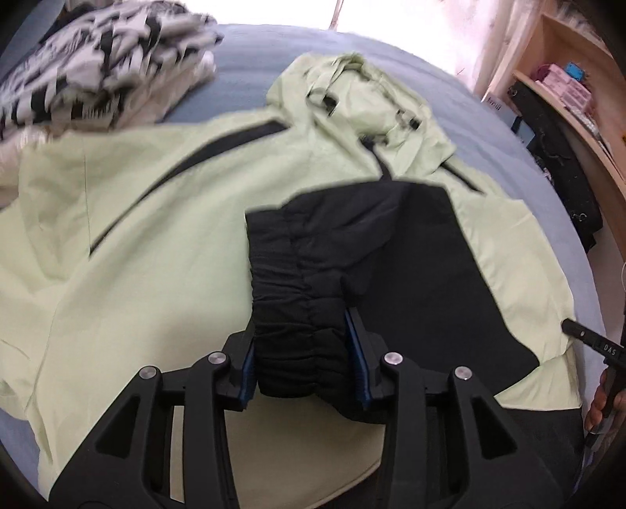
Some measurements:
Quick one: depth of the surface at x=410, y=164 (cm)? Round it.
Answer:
Depth: 22 centimeters.
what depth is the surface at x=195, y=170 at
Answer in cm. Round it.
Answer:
It's about 17 centimeters away.
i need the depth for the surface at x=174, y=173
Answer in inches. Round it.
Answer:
7 inches or so.
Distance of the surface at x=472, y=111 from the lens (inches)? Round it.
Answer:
The camera is 19 inches from the surface at x=472, y=111.
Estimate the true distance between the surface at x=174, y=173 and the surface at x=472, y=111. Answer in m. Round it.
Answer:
I get 0.72 meters.
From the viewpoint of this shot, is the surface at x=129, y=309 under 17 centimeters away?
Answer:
yes
